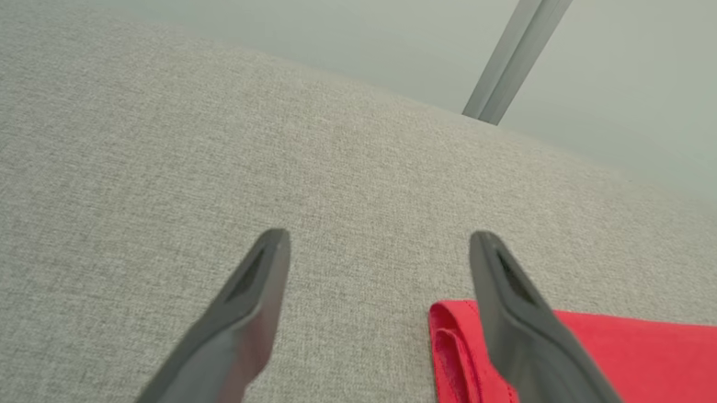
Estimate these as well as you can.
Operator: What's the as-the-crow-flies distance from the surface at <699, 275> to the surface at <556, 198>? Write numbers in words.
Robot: one hundred fifteen millimetres
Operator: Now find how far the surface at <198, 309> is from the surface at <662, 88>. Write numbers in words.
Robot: eight hundred twenty-two millimetres
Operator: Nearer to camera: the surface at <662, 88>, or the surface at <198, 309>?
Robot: the surface at <198, 309>
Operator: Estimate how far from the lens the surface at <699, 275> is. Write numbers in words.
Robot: three hundred seventeen millimetres
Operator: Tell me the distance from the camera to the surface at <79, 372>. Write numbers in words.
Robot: one hundred forty-two millimetres
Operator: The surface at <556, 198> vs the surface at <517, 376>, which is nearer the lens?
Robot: the surface at <517, 376>
